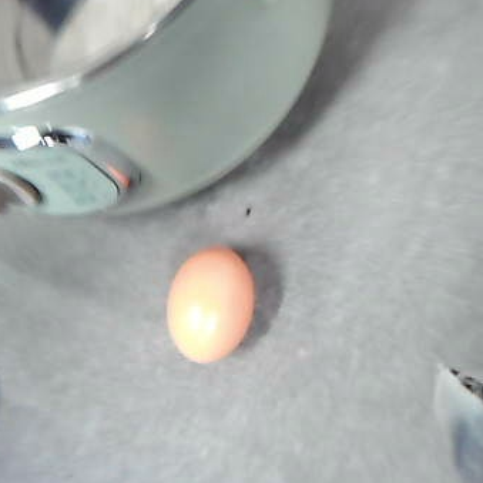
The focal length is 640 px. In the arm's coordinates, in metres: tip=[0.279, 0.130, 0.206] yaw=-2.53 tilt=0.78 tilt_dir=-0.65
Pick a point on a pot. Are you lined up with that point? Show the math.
Pot: pixel (96, 64)
Spot straight below the gripper: (342, 452)
Offset right in the picture ≈ -0.071 m
Offset up in the picture ≈ 0.133 m
Picture right, in the arm's axes = (cos(yaw), sin(yaw)) = (cos(-2.53), sin(-2.53)) = (-0.819, -0.574)
Picture up, in the arm's axes = (-sin(yaw), cos(yaw)) = (0.574, -0.819)
Move = offset right × picture right + offset up × picture up = -0.071 × (-0.819, -0.574) + 0.133 × (0.574, -0.819) = (0.134, -0.068) m
Goal = tip + move = (0.279, 0.130) + (0.134, -0.068) = (0.413, 0.062) m
Distance to move = √(0.134² + (-0.068)²) = 0.150 m
Lined up (within 0.02 m)? 0.150 ≥ 0.02, so no
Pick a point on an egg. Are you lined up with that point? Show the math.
Egg: pixel (213, 289)
Spot straight below the gripper: (342, 452)
Offset right in the picture ≈ -0.055 m
Offset up in the picture ≈ 0.074 m
Picture right, in the arm's axes = (cos(yaw), sin(yaw)) = (cos(-2.53), sin(-2.53)) = (-0.819, -0.574)
Picture up, in the arm's axes = (-sin(yaw), cos(yaw)) = (0.574, -0.819)
Move = offset right × picture right + offset up × picture up = -0.055 × (-0.819, -0.574) + 0.074 × (0.574, -0.819) = (0.088, -0.029) m
Goal = tip + move = (0.279, 0.130) + (0.088, -0.029) = (0.367, 0.101) m
Distance to move = √(0.088² + (-0.029)²) = 0.093 m
Lined up (within 0.02 m)? 0.093 ≥ 0.02, so no
